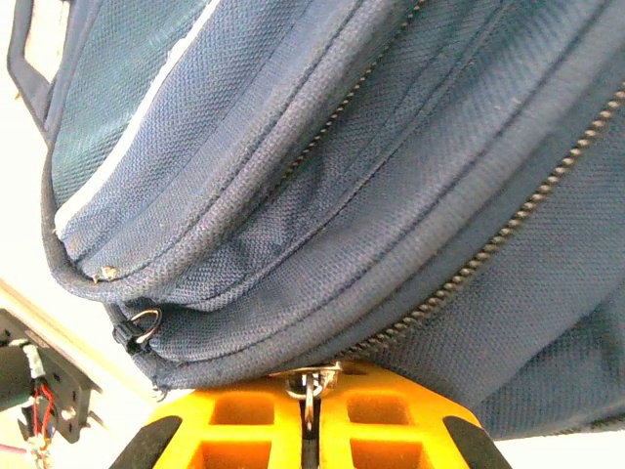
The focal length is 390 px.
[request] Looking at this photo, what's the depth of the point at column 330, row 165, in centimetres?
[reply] 7.9 centimetres
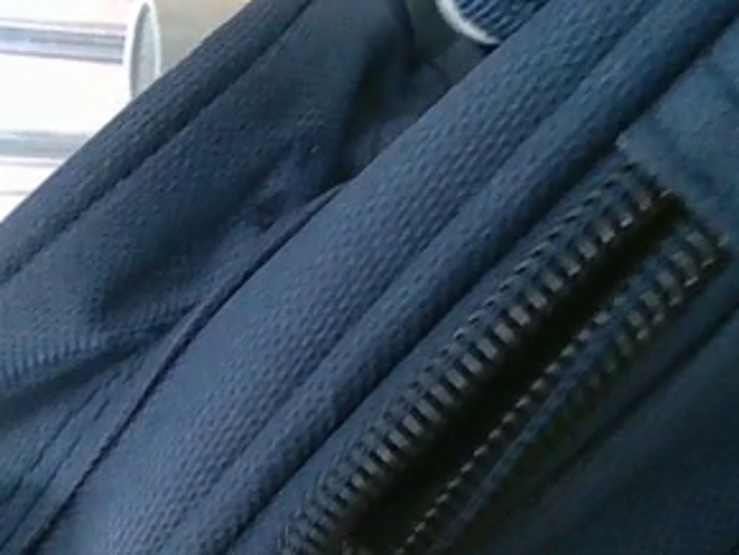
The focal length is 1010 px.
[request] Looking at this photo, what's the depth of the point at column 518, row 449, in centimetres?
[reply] 9.3 centimetres
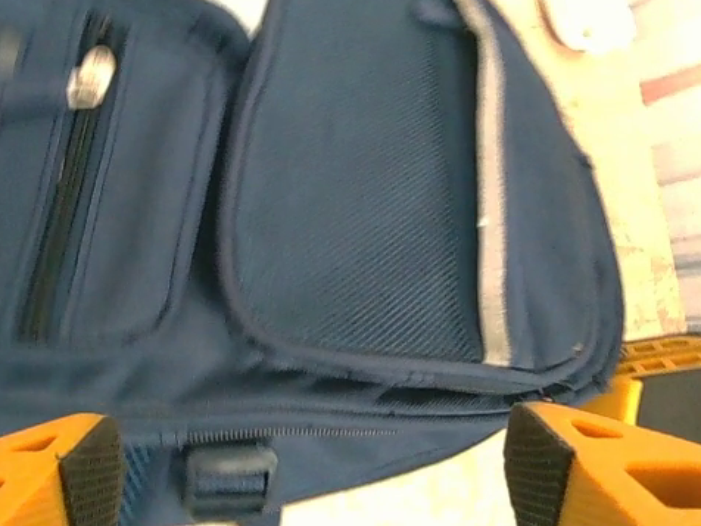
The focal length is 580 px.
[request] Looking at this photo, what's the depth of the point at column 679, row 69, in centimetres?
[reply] 70.8 centimetres
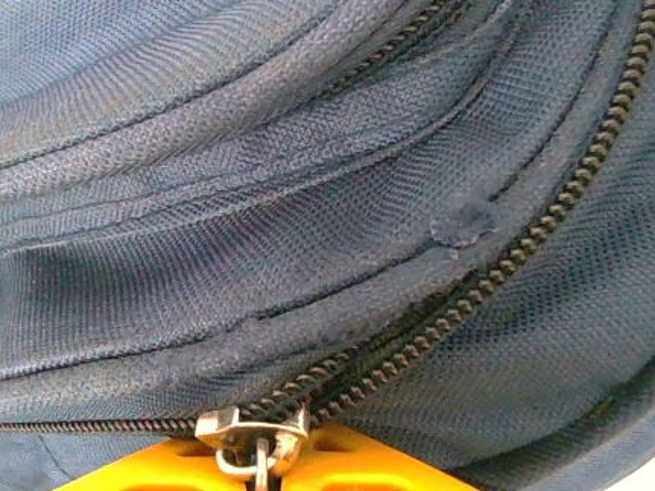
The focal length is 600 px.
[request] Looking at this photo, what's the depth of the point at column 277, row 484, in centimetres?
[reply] 7.2 centimetres
